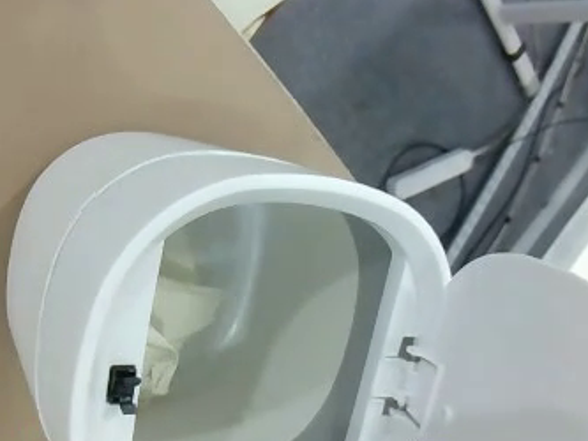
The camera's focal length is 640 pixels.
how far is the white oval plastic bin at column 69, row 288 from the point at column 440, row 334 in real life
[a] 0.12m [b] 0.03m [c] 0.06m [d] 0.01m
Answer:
a
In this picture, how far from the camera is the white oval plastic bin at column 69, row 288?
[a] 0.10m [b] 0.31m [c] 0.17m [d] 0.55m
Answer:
c
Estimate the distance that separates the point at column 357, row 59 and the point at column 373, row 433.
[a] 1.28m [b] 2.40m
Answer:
a
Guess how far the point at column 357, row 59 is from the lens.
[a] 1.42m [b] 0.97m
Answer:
a
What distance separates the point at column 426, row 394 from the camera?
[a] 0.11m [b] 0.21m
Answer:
b
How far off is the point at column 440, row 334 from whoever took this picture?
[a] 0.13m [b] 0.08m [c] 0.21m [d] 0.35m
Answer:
c
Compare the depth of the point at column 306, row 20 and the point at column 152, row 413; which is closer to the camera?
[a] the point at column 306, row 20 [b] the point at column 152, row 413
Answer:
b
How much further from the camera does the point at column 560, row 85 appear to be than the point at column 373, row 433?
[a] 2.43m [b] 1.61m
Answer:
b
